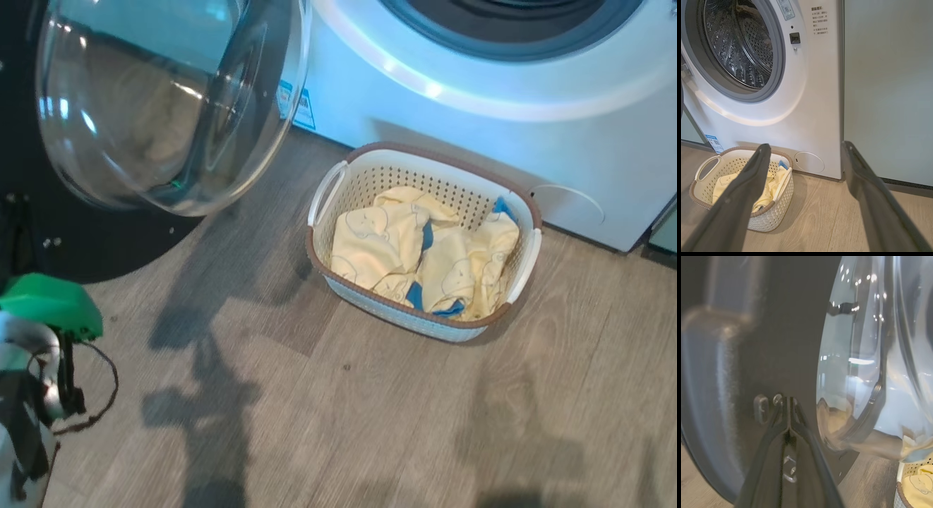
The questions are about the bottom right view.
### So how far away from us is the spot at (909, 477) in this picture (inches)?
18.5 in

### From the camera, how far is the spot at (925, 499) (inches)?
16.7 in

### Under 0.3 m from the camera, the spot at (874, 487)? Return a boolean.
false

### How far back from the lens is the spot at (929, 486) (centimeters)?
45.9 cm

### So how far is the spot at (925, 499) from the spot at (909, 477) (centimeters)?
5.6 cm

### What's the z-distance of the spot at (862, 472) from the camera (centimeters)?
59.9 cm

